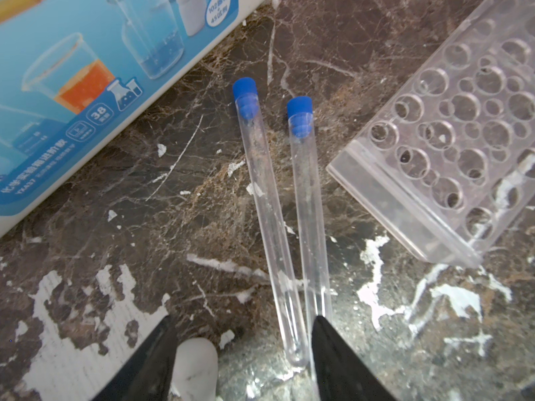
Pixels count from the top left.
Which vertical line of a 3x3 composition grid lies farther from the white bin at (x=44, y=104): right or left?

right

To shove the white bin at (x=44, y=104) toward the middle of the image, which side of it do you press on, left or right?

left

